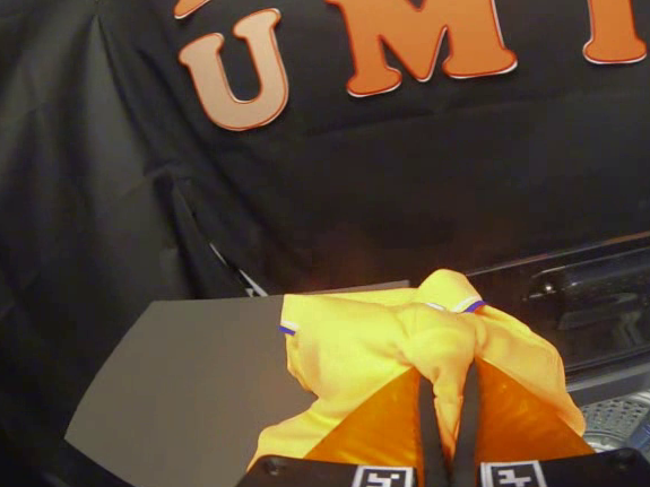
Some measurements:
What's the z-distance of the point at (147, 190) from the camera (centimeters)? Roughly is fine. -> ~97 centimeters
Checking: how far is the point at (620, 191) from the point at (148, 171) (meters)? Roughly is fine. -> ~1.30 meters
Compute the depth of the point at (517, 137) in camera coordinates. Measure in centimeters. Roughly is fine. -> ~69 centimeters
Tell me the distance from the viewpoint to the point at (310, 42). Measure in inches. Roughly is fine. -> ~27 inches
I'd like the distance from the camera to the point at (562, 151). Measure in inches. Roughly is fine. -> ~26 inches
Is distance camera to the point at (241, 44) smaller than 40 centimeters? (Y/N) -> N
